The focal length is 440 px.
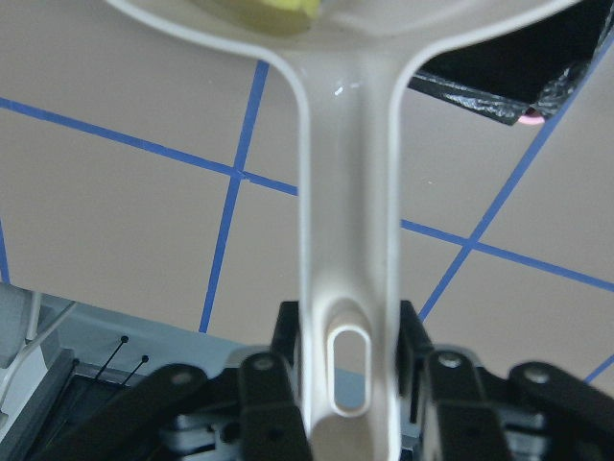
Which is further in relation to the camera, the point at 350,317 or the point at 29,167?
the point at 29,167

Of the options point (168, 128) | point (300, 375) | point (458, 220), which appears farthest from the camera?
point (458, 220)

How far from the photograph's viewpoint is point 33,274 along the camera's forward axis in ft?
1.700

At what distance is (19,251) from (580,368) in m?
0.665

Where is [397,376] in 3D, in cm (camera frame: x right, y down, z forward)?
(2.7, 4.6, 13.8)

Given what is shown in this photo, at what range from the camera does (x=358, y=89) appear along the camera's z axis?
14.9 centimetres

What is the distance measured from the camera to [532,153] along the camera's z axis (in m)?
0.386

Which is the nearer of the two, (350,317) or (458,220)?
(350,317)

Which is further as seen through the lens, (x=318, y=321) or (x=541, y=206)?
(x=541, y=206)

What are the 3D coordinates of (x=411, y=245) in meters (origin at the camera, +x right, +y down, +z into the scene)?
(0.101, 0.016, 0.450)

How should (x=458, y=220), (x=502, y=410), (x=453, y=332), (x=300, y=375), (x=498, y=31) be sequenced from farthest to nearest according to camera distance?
(x=453, y=332), (x=458, y=220), (x=498, y=31), (x=300, y=375), (x=502, y=410)

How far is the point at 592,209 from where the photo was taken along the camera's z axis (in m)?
0.411

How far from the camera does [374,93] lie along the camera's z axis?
0.148 metres

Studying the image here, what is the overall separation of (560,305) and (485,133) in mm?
224

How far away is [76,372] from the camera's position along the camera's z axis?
1916 millimetres

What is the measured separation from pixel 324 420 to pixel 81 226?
412mm

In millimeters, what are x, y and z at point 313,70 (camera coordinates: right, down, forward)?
(1, -53, 149)

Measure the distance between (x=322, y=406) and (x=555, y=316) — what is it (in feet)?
1.400

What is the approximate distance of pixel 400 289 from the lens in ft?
1.583

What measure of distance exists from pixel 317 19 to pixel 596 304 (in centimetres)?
45.8

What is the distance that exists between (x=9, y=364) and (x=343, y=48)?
155.4 centimetres

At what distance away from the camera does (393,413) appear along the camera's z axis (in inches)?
5.62

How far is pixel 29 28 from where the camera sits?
14.32 inches
